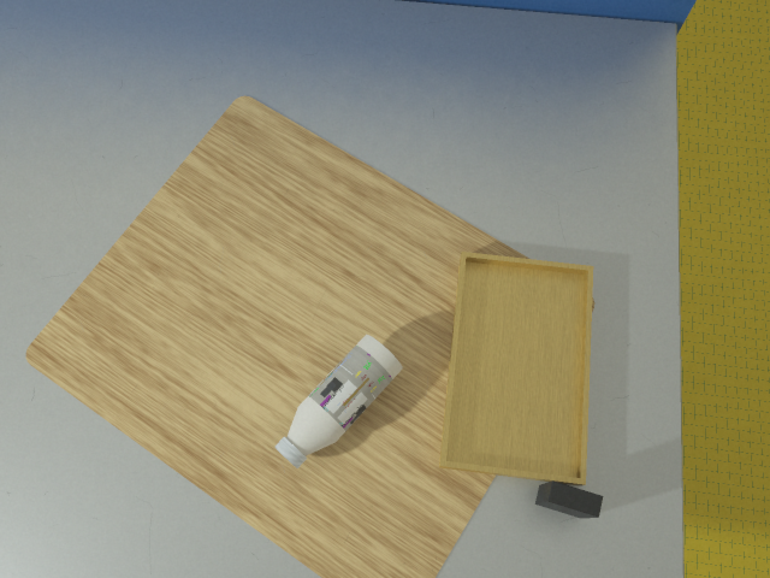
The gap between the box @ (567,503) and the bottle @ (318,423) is 17.0 centimeters.
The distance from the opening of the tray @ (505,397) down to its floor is 1.4 centimeters.
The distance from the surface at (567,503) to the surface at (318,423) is 23.1 centimeters.
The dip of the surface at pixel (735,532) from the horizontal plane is 0°.
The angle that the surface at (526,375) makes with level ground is 0°.
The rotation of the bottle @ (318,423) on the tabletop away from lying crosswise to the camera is 48°.
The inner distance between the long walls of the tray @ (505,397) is 12.6 centimeters.
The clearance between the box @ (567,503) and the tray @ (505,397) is 0.4 centimeters.
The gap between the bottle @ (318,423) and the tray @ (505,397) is 4.6 centimeters.
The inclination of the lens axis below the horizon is 71°.
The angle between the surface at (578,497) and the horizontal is 0°.
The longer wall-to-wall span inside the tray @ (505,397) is 20.8 centimeters.
